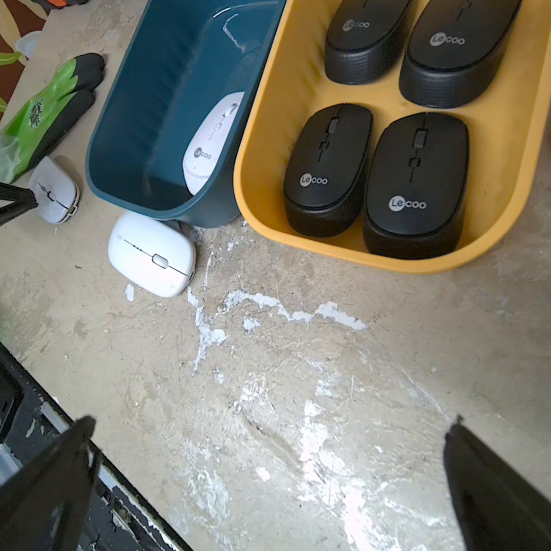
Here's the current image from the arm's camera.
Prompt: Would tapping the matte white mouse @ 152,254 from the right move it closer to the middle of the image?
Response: No.

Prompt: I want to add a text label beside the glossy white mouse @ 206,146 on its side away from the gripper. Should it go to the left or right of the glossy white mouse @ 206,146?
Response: Left.

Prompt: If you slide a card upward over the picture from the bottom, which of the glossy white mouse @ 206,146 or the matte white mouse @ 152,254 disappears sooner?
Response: The matte white mouse.

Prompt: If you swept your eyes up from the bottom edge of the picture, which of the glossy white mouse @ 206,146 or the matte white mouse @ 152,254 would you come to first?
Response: The matte white mouse.

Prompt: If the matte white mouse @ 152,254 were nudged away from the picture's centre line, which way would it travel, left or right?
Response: Left.

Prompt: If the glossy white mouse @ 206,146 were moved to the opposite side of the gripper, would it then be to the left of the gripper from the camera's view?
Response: No.

